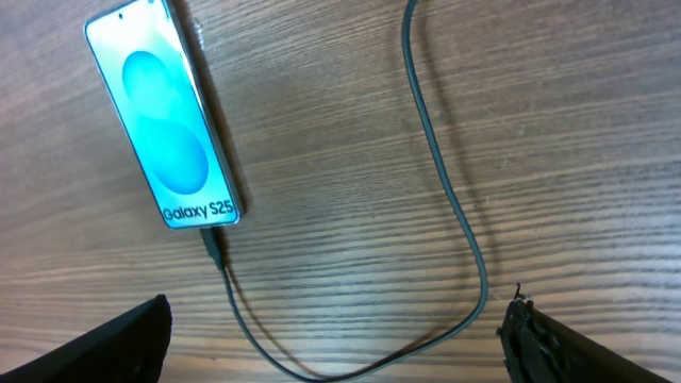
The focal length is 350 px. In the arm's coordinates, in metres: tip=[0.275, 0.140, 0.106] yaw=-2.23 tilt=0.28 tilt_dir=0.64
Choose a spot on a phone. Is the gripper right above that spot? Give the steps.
Phone: at (133, 35)
Spot straight below the gripper: (392, 183)
Error right in the image ≈ -0.160 m
Error up in the image ≈ 0.081 m
Image right, in the arm's axes = (cos(yaw), sin(yaw)) = (cos(-2.23), sin(-2.23)) = (-0.612, -0.790)
Image up, in the arm's axes = (-sin(yaw), cos(yaw)) = (0.790, -0.612)
Move = error right × image right + error up × image up = -0.160 × (-0.612, -0.790) + 0.081 × (0.790, -0.612) = (0.162, 0.077) m
New position = tip + move = (0.275, 0.140) + (0.162, 0.077) = (0.437, 0.217) m
Length of the move = √(0.162² + 0.077²) = 0.179 m
Lined up (within 0.02 m)? 0.179 ≥ 0.02, so no
